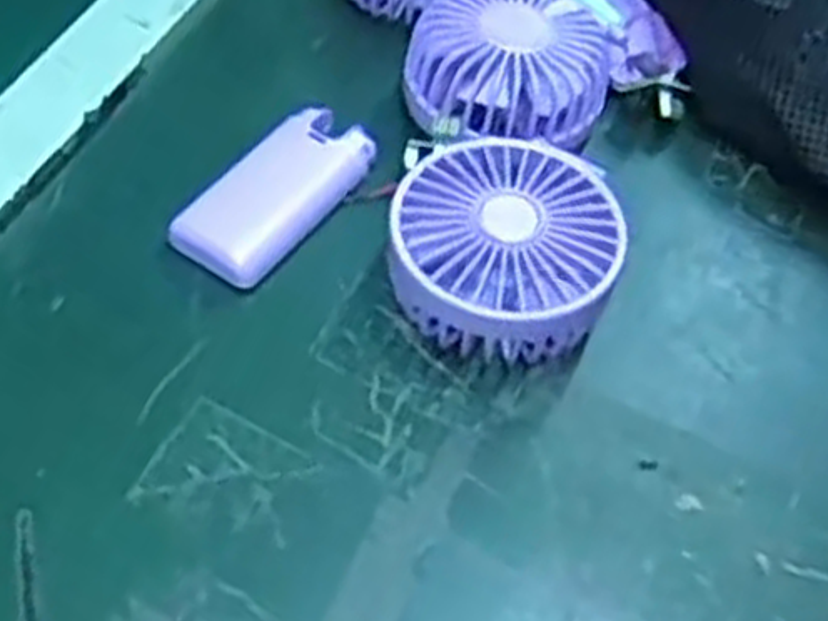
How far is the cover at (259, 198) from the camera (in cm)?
49.8
